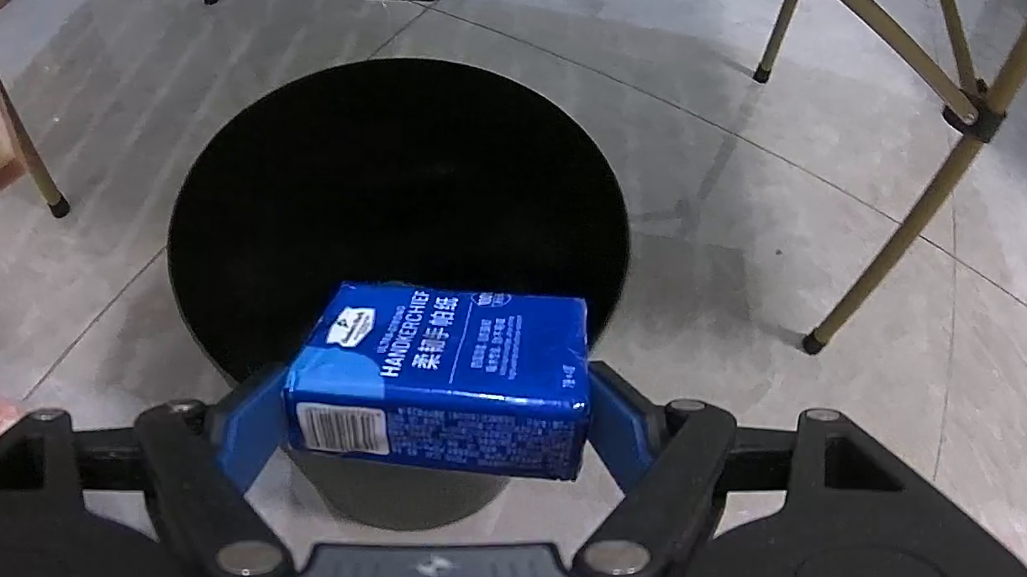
Camera-to-blue tissue pack range? In centimetres, please. Reply in plain English.
Answer:
The camera is separated from the blue tissue pack by 13.0cm.
Camera-to-black round bin range? In centimetres, please. Reply in plain English.
Answer:
The camera is separated from the black round bin by 40.9cm.
What's the blue tissue pack's width? In centimetres, please. Reply in plain English.
Answer:
For the blue tissue pack, the width is 6.5cm.
how far is the black round bin near (399, 169) from the blue tissue pack near (418, 377) in real life
In centimetres, please. Reply in plain English.
Answer:
distance from the blue tissue pack near (418, 377) to the black round bin near (399, 169) is roughly 28.8cm
